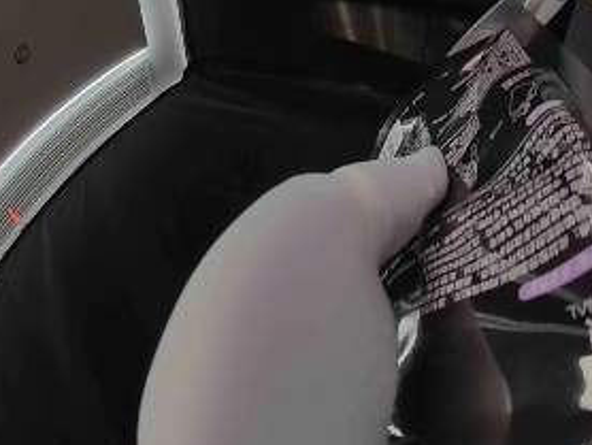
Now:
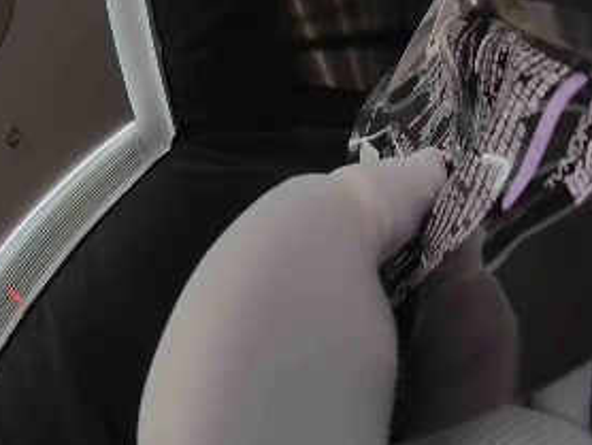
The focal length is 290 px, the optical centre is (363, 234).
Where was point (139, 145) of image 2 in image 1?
[149, 73]
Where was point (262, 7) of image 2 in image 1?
out of view
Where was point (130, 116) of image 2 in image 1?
[143, 41]
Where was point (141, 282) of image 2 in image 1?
[139, 212]
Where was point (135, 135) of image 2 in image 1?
[146, 61]
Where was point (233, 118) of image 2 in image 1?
[248, 57]
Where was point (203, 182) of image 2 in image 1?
[211, 118]
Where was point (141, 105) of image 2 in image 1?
[155, 32]
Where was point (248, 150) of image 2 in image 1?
[260, 91]
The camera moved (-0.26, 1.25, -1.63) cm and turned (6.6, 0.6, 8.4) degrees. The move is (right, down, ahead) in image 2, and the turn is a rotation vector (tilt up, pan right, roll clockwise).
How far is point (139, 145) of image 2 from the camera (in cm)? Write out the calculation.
Same point in image 1: (149, 73)
Lens distortion: too large to triangulate
Depth ≈ 109.5 cm
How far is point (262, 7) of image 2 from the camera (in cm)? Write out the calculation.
Same point in image 1: out of view, so can't triangulate
Depth ≈ 93.4 cm
